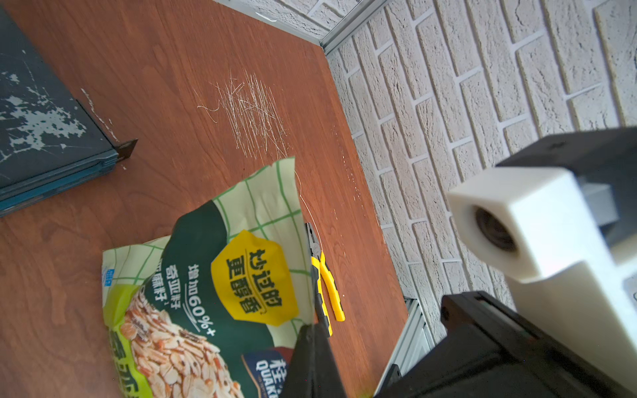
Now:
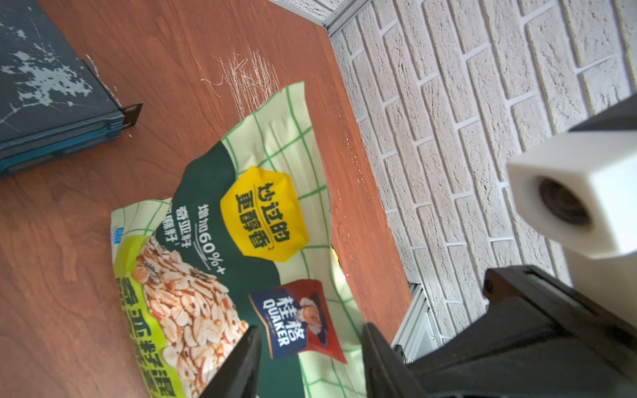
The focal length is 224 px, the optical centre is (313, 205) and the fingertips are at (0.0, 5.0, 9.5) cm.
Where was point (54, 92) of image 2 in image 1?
[46, 135]
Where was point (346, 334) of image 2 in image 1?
out of view
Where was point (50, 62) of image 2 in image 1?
[43, 105]
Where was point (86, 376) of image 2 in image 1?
out of view
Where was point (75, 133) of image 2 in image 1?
[67, 173]
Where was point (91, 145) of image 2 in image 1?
[84, 181]
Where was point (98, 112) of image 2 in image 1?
[91, 153]
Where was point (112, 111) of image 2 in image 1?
[106, 150]
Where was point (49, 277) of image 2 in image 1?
[37, 322]
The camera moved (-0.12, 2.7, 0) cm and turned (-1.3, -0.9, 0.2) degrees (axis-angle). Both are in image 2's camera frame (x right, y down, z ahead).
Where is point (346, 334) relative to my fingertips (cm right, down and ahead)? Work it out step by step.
In image 1: out of view, so can't triangulate
Estimated depth ≈ 9.5 cm
Right of the camera ≈ 1.4 cm
Down from the camera ≈ 5.2 cm
Offset = (right, down, depth) − fingertips = (1.4, 5.2, 9.5) − (0.0, 5.0, 9.5) = (1.4, 0.2, 0.0) cm
Between the fingers? yes
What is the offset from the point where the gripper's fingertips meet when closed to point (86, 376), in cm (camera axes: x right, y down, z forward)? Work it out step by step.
In image 1: out of view, so can't triangulate
Estimated depth ≈ 17.4 cm
Right of the camera ≈ -17.8 cm
Down from the camera ≈ 12.5 cm
Offset = (right, down, depth) − fingertips = (-17.8, 12.5, 17.4) − (0.0, 5.0, 9.5) = (-17.8, 7.5, 7.9) cm
Between the fingers? no
